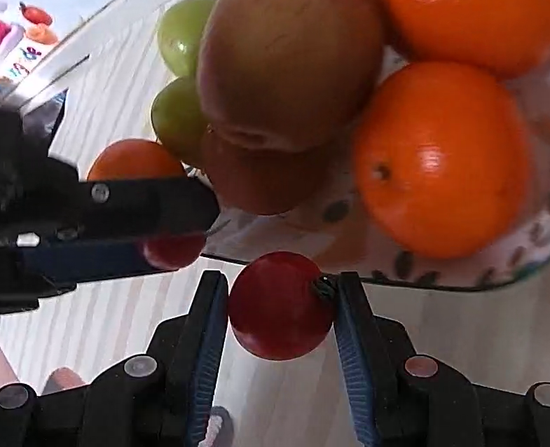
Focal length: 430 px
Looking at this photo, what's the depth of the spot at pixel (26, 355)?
Around 41.2 centimeters
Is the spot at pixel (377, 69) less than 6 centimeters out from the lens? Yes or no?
No
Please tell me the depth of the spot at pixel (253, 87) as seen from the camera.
Around 12.2 centimeters
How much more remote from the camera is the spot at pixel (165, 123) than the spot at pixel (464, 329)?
Around 6.7 centimeters
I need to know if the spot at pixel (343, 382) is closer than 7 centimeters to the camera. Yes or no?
No
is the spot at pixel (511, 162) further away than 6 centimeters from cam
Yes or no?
Yes
